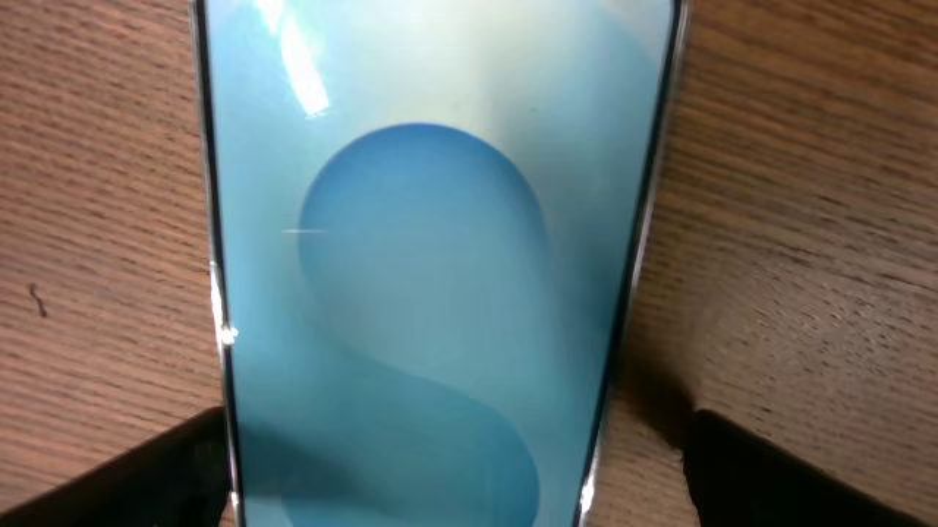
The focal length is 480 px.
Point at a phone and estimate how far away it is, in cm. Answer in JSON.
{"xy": [431, 129], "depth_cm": 7.8}
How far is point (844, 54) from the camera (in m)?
0.077
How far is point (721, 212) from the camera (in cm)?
8.5
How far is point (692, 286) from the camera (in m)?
0.090
